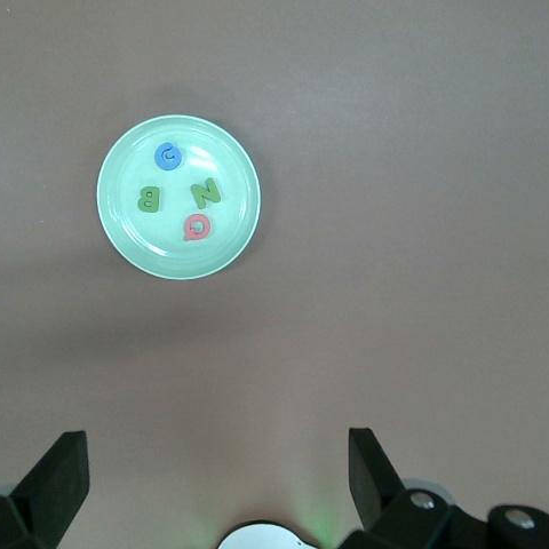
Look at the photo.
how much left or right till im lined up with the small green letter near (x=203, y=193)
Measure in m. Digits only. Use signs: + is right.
-0.041
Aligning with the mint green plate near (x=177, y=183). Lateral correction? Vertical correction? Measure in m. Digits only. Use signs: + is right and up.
(-0.072, 0.130)
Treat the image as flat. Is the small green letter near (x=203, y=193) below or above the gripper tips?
above
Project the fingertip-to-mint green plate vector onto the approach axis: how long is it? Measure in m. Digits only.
0.409
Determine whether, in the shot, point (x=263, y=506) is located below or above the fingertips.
below
